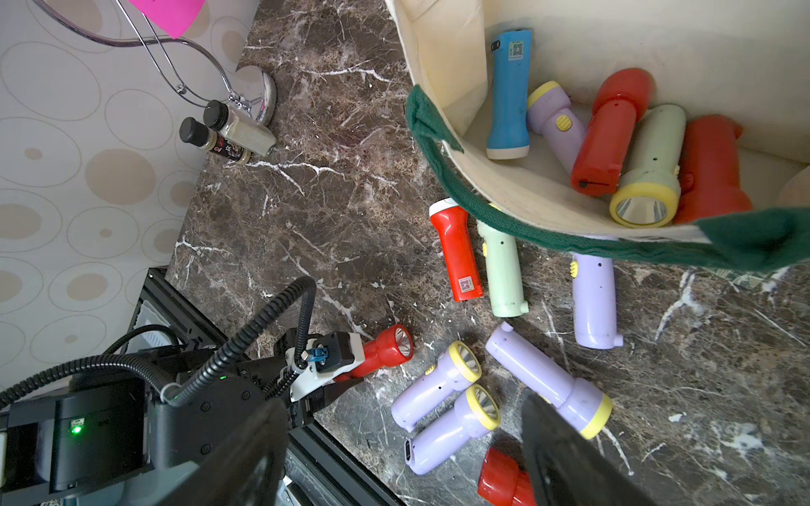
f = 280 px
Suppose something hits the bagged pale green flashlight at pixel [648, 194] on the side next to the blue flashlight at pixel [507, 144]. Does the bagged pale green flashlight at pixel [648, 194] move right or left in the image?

right

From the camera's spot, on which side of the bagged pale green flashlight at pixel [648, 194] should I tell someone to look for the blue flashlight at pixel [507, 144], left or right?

left

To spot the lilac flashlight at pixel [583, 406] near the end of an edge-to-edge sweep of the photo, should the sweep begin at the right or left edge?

left

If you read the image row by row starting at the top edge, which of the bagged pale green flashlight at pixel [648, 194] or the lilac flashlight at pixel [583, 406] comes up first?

the bagged pale green flashlight

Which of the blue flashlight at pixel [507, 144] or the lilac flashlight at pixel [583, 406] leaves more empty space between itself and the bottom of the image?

the blue flashlight

